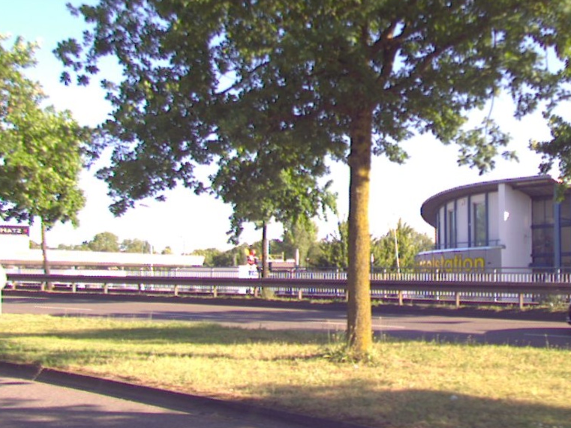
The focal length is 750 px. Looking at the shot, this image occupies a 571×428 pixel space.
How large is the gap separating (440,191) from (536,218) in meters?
4.87

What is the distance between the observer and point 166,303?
2525 cm

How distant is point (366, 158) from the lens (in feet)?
32.5

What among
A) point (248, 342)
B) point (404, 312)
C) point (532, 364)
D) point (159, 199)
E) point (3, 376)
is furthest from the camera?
point (404, 312)

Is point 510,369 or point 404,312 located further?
point 404,312

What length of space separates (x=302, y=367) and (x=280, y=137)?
13.3ft

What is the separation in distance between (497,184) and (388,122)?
994 inches

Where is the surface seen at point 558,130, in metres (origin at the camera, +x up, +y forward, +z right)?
(1.98, 17.40, 6.59)

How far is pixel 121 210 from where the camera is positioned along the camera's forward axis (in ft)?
38.6

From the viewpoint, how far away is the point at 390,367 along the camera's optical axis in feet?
29.2

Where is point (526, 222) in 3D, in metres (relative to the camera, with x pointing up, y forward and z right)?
(-0.37, 34.41, 11.47)

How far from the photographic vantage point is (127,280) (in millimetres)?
29575

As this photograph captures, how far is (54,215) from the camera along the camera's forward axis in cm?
3322

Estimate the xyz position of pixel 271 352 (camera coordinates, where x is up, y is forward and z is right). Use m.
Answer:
(-1.92, 10.74, -0.17)

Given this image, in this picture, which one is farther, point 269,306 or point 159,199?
point 269,306

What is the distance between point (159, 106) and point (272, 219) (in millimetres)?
16604

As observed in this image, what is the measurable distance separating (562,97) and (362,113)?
9.06ft

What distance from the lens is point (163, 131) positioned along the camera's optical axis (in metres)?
10.3

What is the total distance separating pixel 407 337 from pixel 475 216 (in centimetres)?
2483

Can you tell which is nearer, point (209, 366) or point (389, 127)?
point (209, 366)

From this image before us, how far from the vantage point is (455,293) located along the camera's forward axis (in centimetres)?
2381

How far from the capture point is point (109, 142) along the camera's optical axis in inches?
412

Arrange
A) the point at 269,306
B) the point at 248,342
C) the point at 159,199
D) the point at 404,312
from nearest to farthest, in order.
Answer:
1. the point at 159,199
2. the point at 248,342
3. the point at 404,312
4. the point at 269,306
